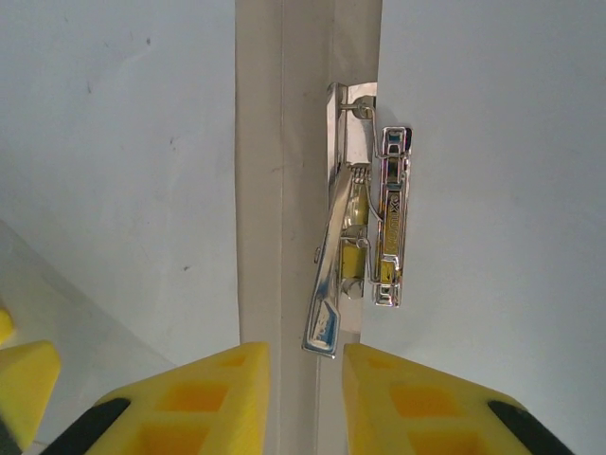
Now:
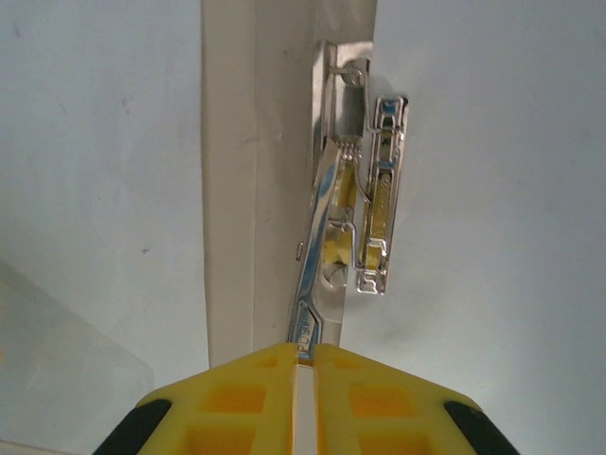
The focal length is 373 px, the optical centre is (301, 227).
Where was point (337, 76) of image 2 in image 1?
[348, 111]
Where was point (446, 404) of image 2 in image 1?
on the gripper
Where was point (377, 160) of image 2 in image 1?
[386, 183]
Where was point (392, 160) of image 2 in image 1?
[399, 182]
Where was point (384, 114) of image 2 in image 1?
[390, 142]
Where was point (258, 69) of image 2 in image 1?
[282, 110]
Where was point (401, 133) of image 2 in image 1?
[407, 158]
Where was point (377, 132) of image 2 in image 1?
[384, 158]
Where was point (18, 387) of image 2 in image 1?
[73, 395]
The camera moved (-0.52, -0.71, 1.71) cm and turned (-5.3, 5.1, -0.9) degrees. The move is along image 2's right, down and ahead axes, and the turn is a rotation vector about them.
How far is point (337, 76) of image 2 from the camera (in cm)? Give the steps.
Same point in image 1: (348, 111)
Lens distortion: small
Without the rotation = (348, 111) rotated by (5.3, -5.1, 0.9) degrees = (318, 73)
Shift in x = 318 - 337 = -19 px
Pixels from centre = 318 - 301 = 17 px
Depth = (focal length · move right - pixels from centre · move ahead) / shift = (373 · (-0.52) - 17 · 1.71) / (-19) = (-193.96 - 29.07) / (-19) = -223.03 / (-19) = 11.7 cm
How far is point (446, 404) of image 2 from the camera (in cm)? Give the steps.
Same point in image 1: it moves with the camera, so can't triangulate
Depth ≈ 6.2 cm
